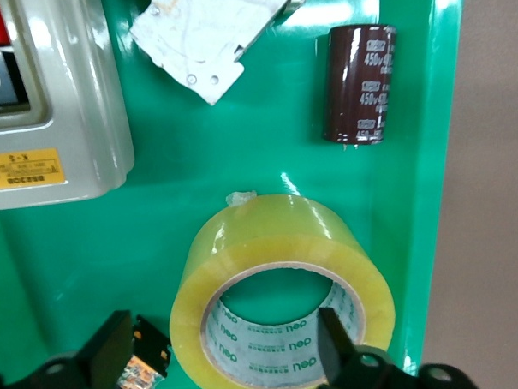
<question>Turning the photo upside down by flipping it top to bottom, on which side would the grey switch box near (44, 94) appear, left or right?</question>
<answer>left</answer>
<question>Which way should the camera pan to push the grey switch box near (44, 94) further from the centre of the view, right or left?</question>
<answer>right</answer>
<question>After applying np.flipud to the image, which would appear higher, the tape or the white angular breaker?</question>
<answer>the tape</answer>
